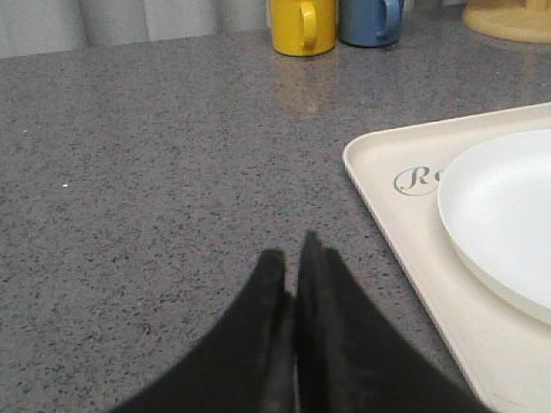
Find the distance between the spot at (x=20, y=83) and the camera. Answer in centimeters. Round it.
59 cm.
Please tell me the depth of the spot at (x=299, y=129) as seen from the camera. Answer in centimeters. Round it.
48 cm.
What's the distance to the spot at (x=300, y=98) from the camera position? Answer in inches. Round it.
21 in.
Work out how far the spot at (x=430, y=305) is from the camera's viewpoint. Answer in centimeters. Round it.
30 cm.
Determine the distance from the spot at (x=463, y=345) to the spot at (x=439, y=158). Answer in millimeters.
168 mm.
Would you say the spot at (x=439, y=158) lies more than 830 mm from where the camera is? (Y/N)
N.
